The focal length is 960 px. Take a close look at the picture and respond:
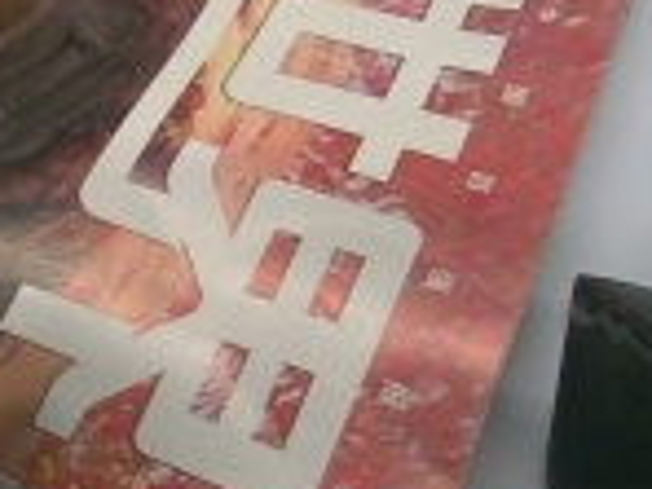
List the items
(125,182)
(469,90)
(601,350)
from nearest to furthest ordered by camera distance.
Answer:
1. (601,350)
2. (125,182)
3. (469,90)

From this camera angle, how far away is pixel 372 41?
0.443 feet

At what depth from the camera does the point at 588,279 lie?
0.312ft

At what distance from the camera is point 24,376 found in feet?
0.315

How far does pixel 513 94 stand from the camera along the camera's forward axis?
128 millimetres

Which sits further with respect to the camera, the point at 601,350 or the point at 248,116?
the point at 248,116

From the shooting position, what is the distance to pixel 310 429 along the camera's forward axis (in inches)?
3.64

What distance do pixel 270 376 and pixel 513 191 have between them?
0.110 ft

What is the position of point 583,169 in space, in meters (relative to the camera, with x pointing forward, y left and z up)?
(0.133, -0.033, 0.010)

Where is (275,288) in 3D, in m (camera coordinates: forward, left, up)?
(0.100, 0.006, -0.005)

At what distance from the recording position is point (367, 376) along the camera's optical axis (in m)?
0.095

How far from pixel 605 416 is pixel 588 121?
6.0cm

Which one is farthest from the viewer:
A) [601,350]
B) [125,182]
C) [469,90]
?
[469,90]

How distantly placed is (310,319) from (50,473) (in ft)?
0.108

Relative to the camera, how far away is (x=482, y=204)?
10.6 cm

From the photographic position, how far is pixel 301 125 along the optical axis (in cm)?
11.8

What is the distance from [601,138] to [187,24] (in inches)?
2.30

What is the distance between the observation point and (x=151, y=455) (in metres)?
0.093

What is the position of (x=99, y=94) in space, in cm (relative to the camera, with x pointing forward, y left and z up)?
(12.7, 3.1, 2.0)

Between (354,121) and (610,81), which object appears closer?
(354,121)

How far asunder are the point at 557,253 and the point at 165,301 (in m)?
0.050

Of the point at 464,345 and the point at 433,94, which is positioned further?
the point at 433,94
